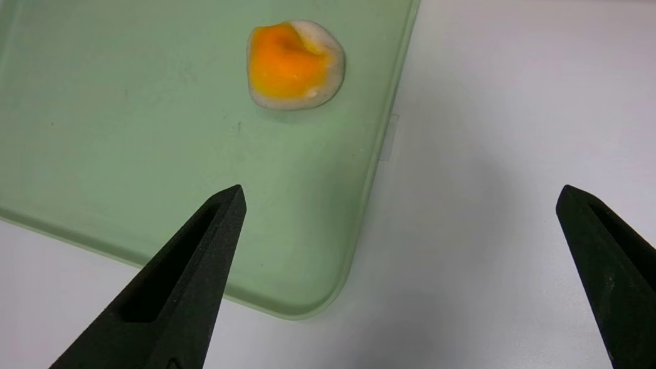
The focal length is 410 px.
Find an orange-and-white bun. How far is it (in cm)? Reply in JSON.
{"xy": [295, 54], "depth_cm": 23.9}
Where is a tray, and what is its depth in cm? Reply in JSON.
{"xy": [114, 128], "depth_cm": 32.1}
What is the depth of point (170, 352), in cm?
7.8
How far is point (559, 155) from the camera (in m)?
0.228
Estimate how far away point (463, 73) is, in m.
0.250
